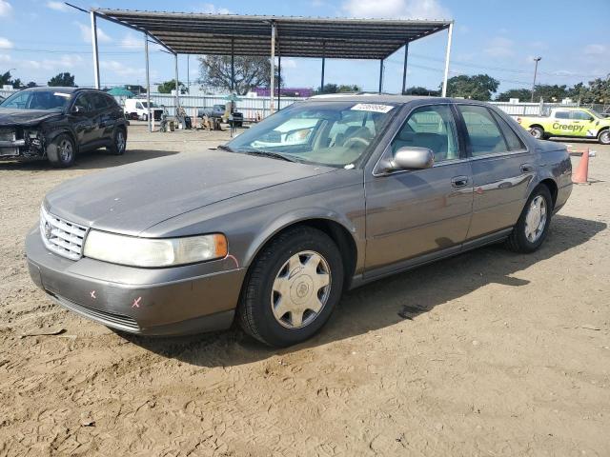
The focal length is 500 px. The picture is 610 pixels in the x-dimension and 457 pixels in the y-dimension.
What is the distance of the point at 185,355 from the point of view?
9.61 ft

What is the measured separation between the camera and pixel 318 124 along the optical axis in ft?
12.9

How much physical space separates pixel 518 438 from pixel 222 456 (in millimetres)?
1348

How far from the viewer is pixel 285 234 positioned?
2.88m

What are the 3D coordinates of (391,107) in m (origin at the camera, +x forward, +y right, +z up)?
(3.76, 0.66, 0.92)

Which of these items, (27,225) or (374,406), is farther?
(27,225)

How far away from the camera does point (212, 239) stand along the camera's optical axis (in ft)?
8.39

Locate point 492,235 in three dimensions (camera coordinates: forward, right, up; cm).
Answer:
(450, 170, -6)

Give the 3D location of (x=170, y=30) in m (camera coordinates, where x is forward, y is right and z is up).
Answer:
(21.08, -5.74, 8.42)

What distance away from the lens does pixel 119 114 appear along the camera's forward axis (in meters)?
12.5

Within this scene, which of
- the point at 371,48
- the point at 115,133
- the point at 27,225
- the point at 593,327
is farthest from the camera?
the point at 371,48

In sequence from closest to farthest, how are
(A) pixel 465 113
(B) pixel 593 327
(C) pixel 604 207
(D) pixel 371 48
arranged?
(B) pixel 593 327, (A) pixel 465 113, (C) pixel 604 207, (D) pixel 371 48

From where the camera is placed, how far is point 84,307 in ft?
8.58

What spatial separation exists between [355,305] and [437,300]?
0.66m

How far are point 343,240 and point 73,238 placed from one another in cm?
161

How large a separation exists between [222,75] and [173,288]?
69.6 m

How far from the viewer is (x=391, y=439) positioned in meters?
2.26

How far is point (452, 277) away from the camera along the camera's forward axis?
14.4 feet

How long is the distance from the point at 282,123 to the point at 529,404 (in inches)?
109

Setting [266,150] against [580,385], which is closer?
[580,385]

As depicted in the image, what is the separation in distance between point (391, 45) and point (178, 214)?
77.1ft

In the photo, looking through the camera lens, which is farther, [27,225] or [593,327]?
[27,225]

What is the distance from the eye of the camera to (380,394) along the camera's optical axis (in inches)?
102
